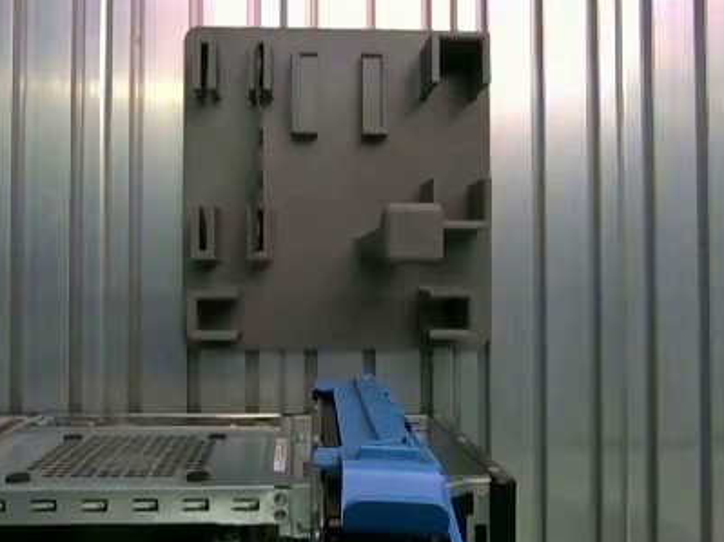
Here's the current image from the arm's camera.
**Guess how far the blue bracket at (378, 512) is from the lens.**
11.2 cm

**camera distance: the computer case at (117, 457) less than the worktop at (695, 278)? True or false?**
true

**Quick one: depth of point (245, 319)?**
47.5 cm

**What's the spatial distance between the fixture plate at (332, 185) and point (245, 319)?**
10.7 cm

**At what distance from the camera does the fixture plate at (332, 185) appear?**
48.3 cm

